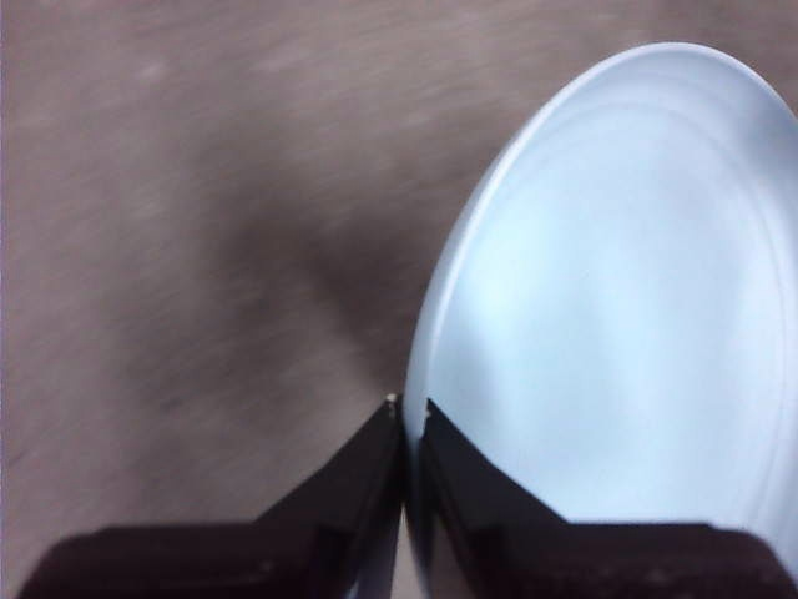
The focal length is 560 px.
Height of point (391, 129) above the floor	0 millimeters
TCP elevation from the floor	169 millimeters
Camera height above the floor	303 millimeters
